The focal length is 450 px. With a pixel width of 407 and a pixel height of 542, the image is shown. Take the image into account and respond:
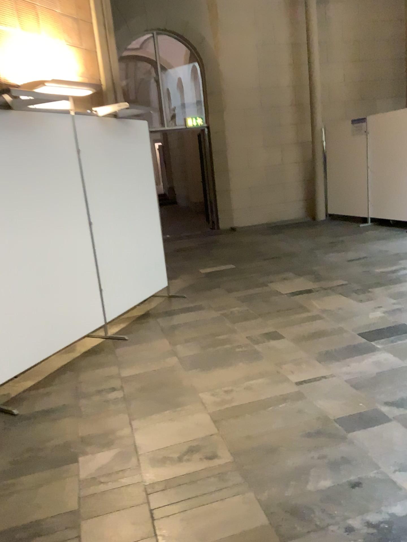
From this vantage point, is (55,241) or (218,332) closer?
(55,241)

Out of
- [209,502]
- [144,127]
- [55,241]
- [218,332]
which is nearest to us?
[209,502]

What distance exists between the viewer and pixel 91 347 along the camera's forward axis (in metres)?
3.87

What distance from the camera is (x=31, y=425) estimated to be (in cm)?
275

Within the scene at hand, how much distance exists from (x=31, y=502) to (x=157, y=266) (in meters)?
3.08

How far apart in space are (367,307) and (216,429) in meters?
2.25

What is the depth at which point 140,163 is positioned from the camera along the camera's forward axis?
4.63m

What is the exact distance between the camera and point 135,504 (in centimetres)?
202

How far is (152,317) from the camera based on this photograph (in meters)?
4.44

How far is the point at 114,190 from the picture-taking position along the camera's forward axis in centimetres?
421

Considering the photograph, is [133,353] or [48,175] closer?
[48,175]

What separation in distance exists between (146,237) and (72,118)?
4.85 ft

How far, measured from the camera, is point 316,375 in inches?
118

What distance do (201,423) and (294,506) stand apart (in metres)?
0.79

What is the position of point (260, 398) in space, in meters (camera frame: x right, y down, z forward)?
(0.35, 0.79, 2.78)

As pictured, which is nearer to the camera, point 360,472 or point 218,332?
point 360,472

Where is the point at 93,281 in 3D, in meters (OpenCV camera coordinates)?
(-0.97, 0.11, 3.92)

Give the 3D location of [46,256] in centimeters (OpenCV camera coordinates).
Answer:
(-119, -10, 341)

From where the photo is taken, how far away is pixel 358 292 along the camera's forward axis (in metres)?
4.58

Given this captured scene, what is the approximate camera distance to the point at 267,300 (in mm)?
4590

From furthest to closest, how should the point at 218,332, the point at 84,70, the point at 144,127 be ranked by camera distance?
the point at 144,127 → the point at 84,70 → the point at 218,332

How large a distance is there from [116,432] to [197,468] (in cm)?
60

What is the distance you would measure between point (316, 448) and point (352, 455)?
0.17 m
